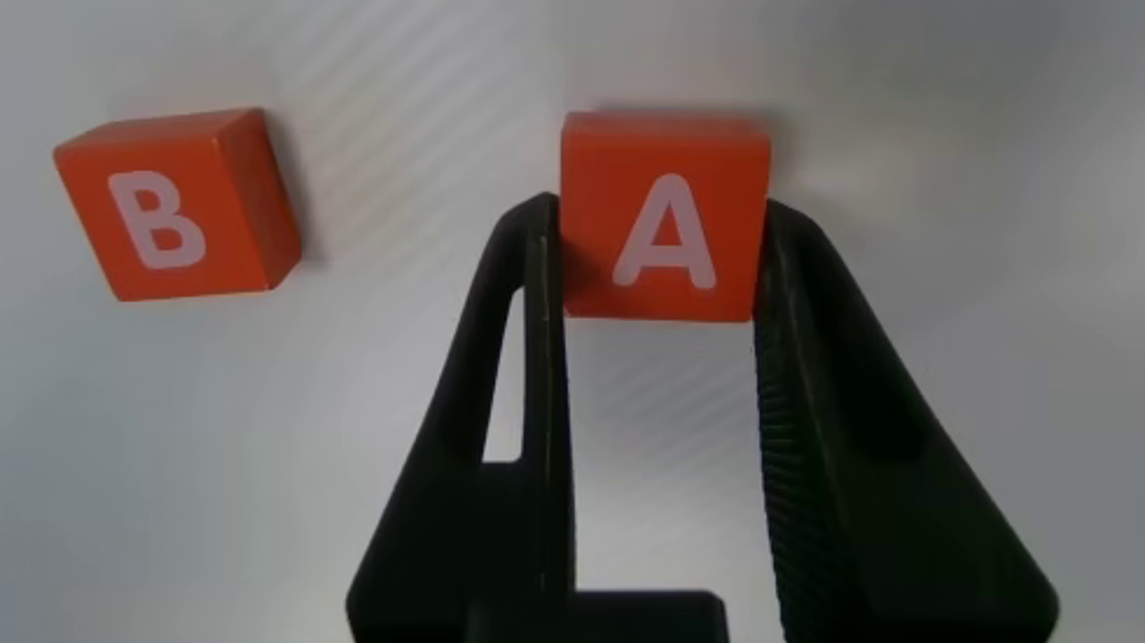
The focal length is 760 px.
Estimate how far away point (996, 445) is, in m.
0.155
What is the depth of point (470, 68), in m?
0.127
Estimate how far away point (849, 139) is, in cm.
12.9
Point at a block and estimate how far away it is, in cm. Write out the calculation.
Location: (171, 181)
Opposite edges: (169, 118), (187, 295)
Span in pixels = √((187 - 169)² + (295 - 118)²) = 178 px
Actual span ≈ 3.1 cm
Distance from the camera = focal length · actual span / span in pixels = 760 · 3.1 / 178 = 13.2 cm
